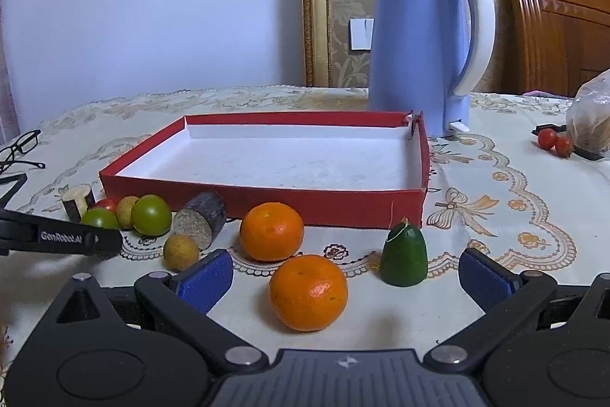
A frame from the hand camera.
If the gripper fingers can only open to 0.06 m, is the green fruit at (403, 265) narrow enough to fit between them? Answer: Yes
camera fixed. does the blue electric kettle move left or right to get centred horizontally? Answer: left
Must the green fruit at (403, 265) go left or right to be in the horizontal centre of the picture? Answer: left
Given that the blue electric kettle won't move, must the plastic bag at (609, 108) go left or right to reach it? Answer: left
quick one: does the orange at (307, 286) move right or left to get to the green fruit at (403, 265)? Answer: right
The blue electric kettle is fixed in place. Closer to the camera or farther from it: which way does the green fruit at (403, 265) have to go to reach it? Answer: farther
